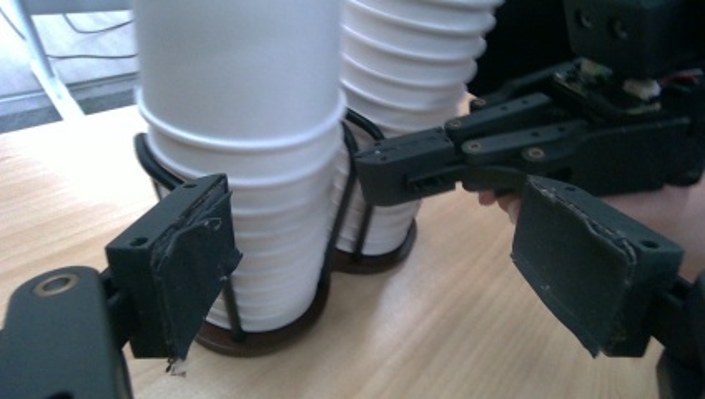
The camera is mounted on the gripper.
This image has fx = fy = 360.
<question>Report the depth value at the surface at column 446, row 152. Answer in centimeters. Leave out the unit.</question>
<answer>14.5</answer>
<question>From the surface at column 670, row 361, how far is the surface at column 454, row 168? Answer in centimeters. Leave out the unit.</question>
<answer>9.3</answer>
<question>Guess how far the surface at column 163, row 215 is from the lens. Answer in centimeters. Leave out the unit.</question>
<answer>7.7</answer>
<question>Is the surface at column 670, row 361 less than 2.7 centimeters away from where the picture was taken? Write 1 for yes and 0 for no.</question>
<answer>0</answer>
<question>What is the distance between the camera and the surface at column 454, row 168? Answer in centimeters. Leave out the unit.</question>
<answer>14.6</answer>
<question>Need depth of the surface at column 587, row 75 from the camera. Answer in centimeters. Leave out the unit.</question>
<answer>16.1</answer>
